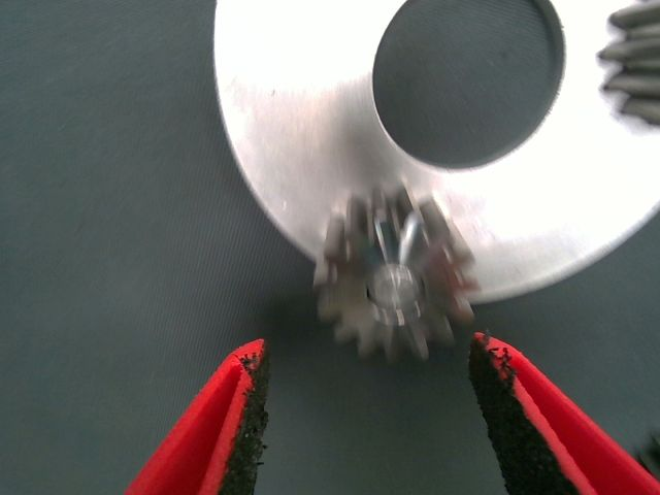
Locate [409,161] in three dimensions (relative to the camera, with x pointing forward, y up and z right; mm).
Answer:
(113, 23, 21)

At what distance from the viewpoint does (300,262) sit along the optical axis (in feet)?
0.439

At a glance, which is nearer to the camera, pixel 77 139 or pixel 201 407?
pixel 201 407

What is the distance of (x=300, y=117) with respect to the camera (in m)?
0.109

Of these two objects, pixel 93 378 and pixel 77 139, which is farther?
pixel 93 378

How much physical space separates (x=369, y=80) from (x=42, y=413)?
18.7 cm

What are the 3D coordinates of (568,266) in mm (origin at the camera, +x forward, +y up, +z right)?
(121, -8, 72)

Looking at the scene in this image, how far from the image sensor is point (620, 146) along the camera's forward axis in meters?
0.107

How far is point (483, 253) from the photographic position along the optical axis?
4.78 inches

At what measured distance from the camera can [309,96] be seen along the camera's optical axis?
107 mm

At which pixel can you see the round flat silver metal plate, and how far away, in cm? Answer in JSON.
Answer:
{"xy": [299, 124], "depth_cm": 11.0}

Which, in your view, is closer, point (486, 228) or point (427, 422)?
point (486, 228)

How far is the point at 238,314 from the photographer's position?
0.144 m

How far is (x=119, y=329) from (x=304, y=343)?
71 millimetres

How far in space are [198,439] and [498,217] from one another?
0.317ft

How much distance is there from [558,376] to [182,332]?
0.142 m

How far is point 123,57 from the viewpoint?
0.113 metres

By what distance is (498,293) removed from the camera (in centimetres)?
12.6
